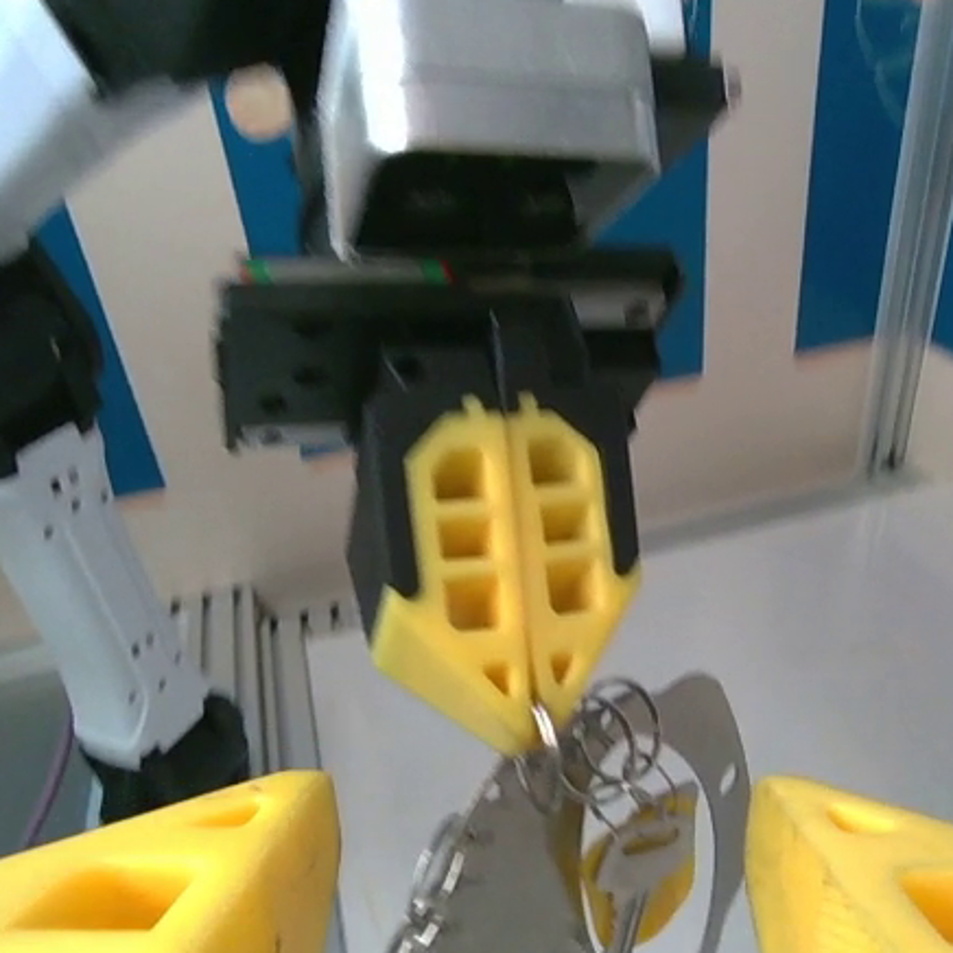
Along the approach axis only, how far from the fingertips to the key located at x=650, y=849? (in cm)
6.4 centimeters
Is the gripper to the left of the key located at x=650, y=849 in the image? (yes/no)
yes
